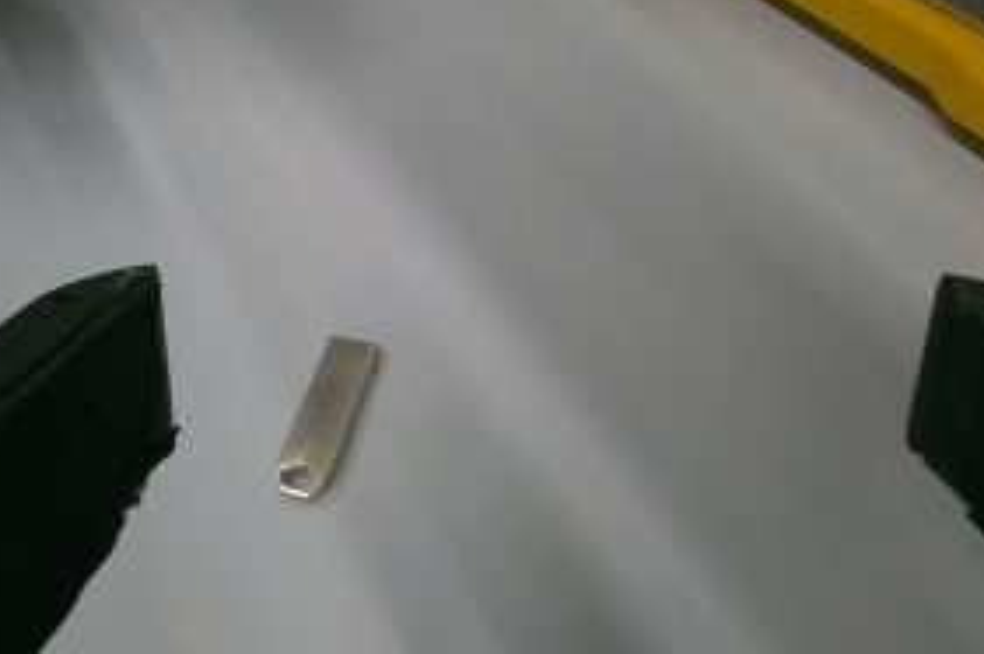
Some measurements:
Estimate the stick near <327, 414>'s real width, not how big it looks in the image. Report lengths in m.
about 0.014m
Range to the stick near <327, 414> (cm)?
about 17.3cm
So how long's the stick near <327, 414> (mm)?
about 38mm
